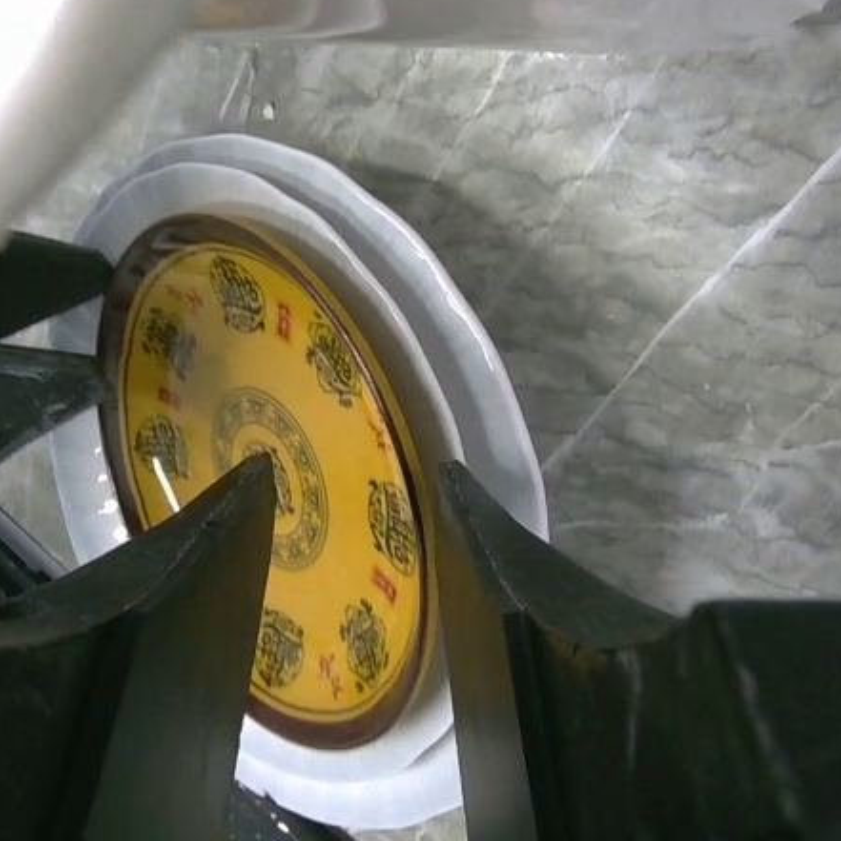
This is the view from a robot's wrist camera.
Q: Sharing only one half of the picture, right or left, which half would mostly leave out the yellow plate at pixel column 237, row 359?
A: right
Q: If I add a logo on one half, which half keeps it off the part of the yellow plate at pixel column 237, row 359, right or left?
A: right
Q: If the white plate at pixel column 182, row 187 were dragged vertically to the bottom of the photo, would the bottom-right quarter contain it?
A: no
